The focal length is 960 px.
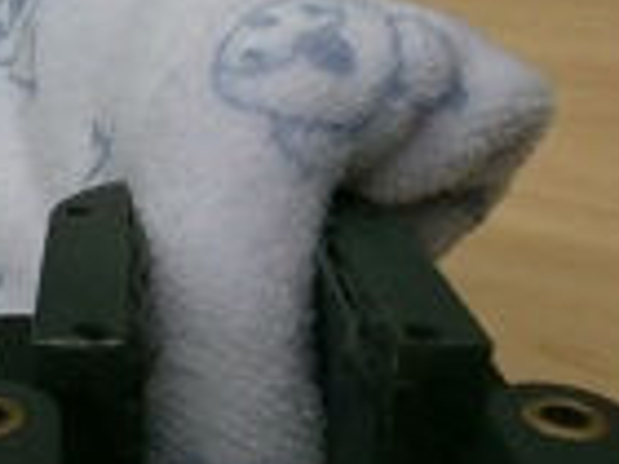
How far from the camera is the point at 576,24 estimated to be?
460mm

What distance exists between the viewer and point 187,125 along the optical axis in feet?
0.300

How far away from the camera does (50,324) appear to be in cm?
7.2

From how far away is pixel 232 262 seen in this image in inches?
3.40

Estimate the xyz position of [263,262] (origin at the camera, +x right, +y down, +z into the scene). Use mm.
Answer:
(-4, 3, 87)

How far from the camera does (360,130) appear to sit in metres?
0.091

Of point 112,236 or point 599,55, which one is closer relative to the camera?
point 112,236

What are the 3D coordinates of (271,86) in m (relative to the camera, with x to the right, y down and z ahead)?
(-0.004, -0.014, 0.091)

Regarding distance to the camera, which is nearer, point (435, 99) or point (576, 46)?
point (435, 99)

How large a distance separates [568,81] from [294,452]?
36.9 cm

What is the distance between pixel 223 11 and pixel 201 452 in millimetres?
44

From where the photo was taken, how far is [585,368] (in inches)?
12.63

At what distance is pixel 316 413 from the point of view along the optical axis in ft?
0.287

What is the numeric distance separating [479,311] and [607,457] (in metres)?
0.275

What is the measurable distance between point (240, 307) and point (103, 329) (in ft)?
0.053

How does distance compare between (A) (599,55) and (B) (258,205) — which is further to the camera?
(A) (599,55)

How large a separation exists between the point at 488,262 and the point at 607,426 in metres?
0.288

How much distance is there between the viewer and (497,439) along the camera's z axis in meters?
0.071

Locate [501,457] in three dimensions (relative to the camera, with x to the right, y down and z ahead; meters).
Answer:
(0.013, 0.015, 0.070)

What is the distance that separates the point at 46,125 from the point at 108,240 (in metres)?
0.035

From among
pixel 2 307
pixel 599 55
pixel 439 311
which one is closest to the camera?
pixel 439 311

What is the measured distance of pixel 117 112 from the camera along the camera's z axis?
10.3cm

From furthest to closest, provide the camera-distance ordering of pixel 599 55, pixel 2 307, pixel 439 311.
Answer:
pixel 599 55
pixel 2 307
pixel 439 311
